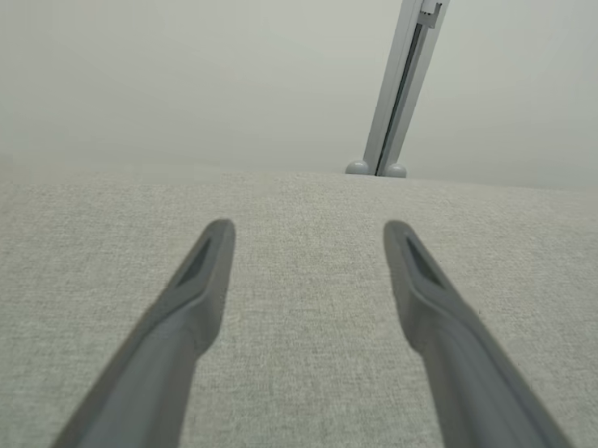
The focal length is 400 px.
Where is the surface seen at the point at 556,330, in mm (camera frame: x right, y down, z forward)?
(149, 62, 221)

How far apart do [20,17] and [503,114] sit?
72.6 centimetres

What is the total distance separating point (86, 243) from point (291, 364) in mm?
144

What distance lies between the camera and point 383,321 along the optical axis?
0.698 ft

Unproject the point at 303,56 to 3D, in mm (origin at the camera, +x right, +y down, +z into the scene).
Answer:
(6, -244, 562)

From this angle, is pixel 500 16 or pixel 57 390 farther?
pixel 500 16

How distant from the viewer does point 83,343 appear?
0.602 feet

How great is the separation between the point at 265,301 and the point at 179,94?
1.513 ft

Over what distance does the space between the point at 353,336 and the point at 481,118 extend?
0.573m

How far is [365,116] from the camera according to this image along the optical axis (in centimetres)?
62.6

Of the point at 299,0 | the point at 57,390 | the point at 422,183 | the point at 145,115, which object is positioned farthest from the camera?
the point at 145,115

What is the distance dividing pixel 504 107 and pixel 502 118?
0.020 metres

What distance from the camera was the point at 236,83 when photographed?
57.8cm

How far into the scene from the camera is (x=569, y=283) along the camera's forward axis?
260 millimetres

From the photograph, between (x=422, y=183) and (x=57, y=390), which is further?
(x=422, y=183)

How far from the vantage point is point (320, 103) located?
60.7 cm

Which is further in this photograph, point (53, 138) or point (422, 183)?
point (53, 138)

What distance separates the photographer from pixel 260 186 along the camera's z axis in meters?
0.329

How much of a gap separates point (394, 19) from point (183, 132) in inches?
14.04

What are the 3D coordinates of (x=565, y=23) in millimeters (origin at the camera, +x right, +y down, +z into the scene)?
(408, -308, 557)

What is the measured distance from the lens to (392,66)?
0.585 m

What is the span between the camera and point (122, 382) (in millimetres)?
64

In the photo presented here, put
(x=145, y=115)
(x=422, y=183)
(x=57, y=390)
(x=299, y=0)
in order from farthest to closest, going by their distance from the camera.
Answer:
(x=145, y=115) > (x=299, y=0) > (x=422, y=183) > (x=57, y=390)
